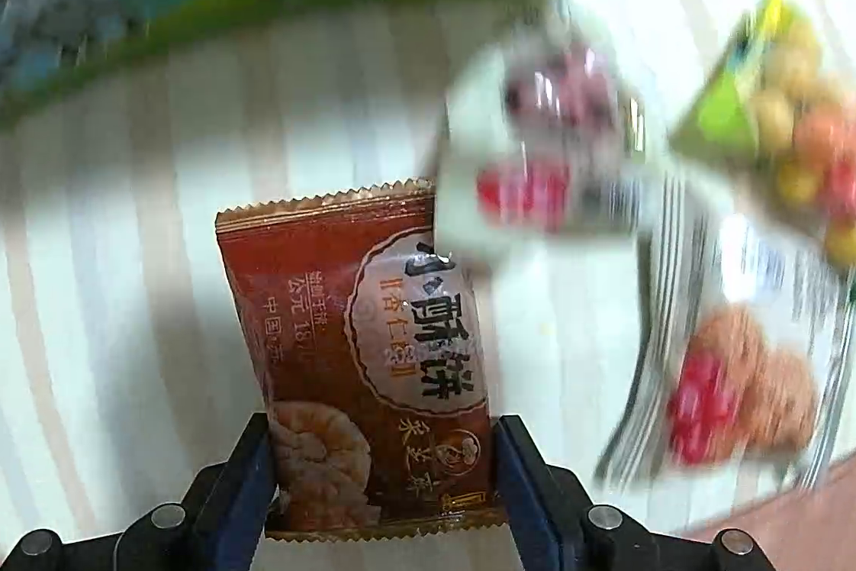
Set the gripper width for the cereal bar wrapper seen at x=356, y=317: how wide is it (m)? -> 0.050 m
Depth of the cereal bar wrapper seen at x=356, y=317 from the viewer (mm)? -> 101 mm
